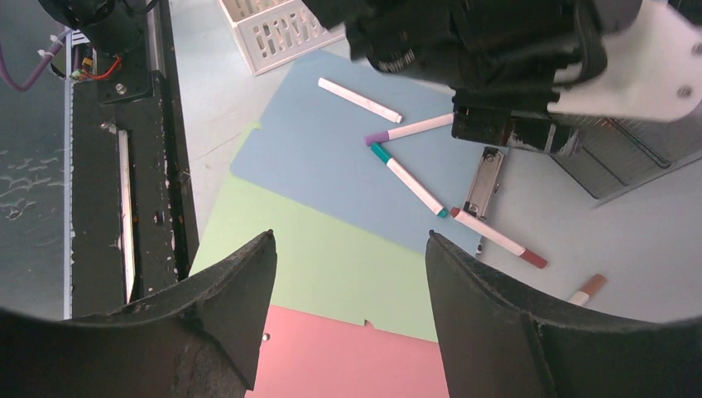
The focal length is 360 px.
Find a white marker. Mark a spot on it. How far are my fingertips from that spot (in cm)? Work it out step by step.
Where the fingertips would meet: at (350, 239), depth ≈ 14.9 cm
White marker: at (332, 87), depth ≈ 47.3 cm
Forward = object depth − fingertip depth = 47.3 − 14.9 = 32.4 cm
Right of the fingertips ≈ -2.7 cm
Down from the fingertips ≈ -16.5 cm
Total distance = √(forward² + right² + down²) = √(32.4² + (-2.7)² + (-16.5)²) = 36.5 cm
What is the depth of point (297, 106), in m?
0.472
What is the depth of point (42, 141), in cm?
46.0
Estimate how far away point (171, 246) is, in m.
0.416
